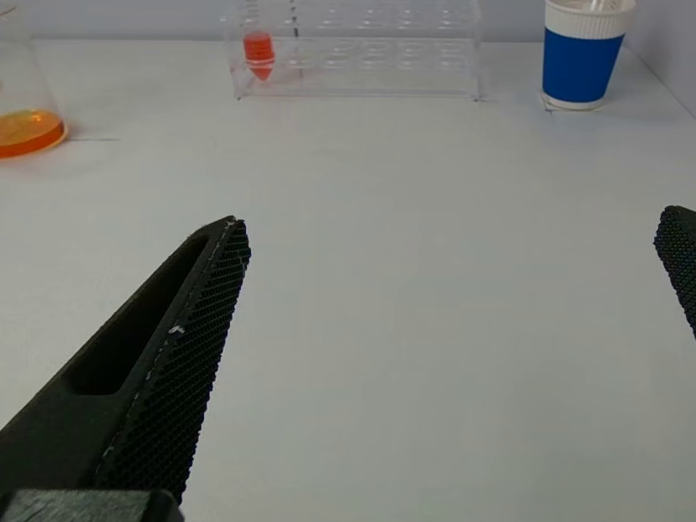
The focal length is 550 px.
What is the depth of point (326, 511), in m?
0.216
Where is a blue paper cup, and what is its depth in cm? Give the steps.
Pixel: (583, 32)
Edges: (543, 47), (618, 50)
Span in pixels = sqrt((618 - 543)^2 + (50 - 47)^2) = 75 px
Real span ≈ 6.3 cm
Depth = focal length * real span / span in pixels = 550 * 6.3 / 75 = 46.2 cm
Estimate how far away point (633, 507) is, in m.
0.217
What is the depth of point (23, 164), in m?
0.429
